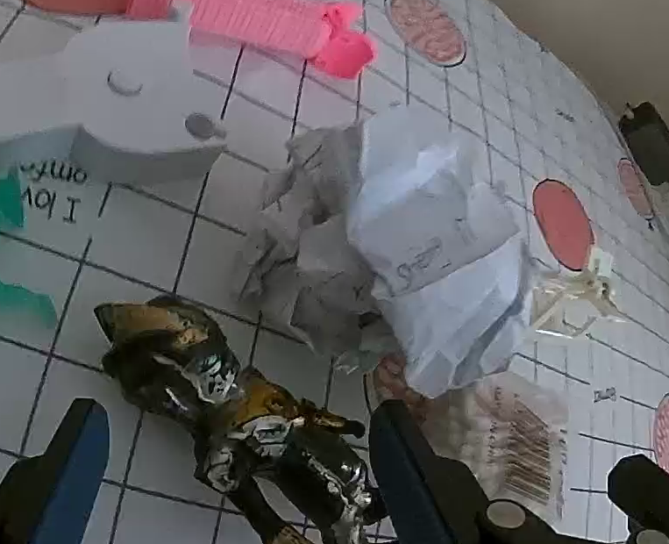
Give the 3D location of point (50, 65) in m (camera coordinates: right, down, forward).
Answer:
(-0.079, -0.060, 0.129)

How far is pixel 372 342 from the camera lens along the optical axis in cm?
12.8

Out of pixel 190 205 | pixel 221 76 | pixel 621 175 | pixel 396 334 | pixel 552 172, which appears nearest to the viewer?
pixel 396 334

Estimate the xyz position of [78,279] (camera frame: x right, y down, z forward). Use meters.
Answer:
(-0.068, 0.002, 0.132)

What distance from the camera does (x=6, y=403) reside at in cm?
11.1

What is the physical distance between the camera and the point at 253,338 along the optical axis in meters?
0.157

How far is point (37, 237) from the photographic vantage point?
0.129 metres

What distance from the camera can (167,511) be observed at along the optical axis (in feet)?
0.409

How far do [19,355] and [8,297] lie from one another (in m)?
0.016

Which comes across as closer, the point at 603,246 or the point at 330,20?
the point at 330,20

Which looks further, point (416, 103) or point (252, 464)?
point (416, 103)

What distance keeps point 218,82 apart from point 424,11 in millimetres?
174

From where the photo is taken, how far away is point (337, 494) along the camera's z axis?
4.85 inches

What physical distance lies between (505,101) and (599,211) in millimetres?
103

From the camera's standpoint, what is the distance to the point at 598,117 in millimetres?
417

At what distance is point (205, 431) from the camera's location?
11.7 centimetres

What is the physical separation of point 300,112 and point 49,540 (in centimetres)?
17.5

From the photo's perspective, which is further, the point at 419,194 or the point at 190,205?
the point at 190,205

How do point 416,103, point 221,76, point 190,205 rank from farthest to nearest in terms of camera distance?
point 416,103 > point 221,76 > point 190,205

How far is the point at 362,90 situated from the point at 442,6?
5.49 inches

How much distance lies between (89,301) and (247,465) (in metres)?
0.061

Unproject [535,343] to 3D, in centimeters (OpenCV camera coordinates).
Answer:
(9.6, 3.3, 24.0)

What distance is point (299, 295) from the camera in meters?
0.138
